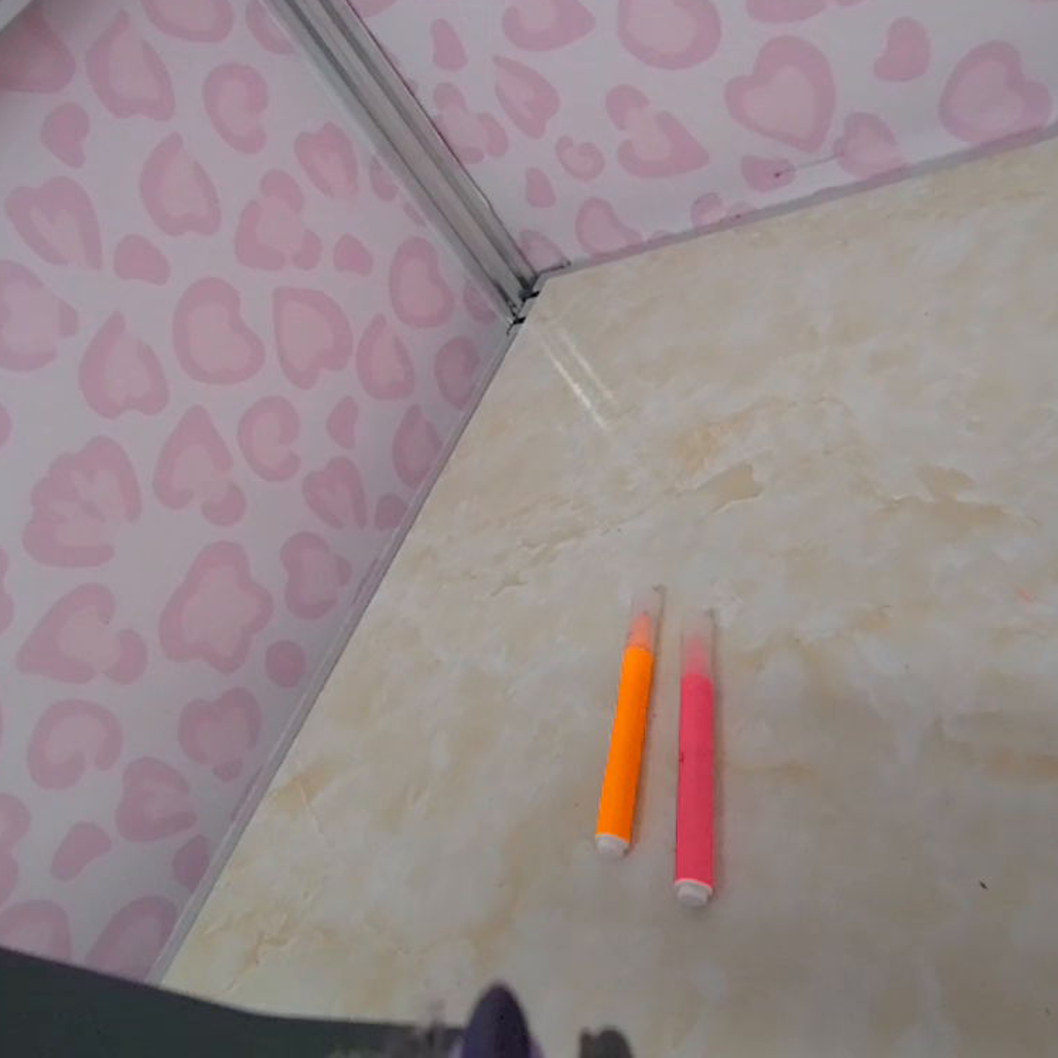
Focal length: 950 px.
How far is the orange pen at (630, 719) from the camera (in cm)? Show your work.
Physical size ~ 13.8 cm
Edge pixels: (611, 854), (649, 587)
Size in the image = sqrt((649 - 611)**2 + (854 - 587)**2) = 270 px
Depth = focal length * physical size / size in the image = 950 * 13.8 / 270 = 48.6 cm
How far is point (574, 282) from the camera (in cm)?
76.4
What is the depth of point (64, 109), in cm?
61.5
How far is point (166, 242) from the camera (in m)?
0.664
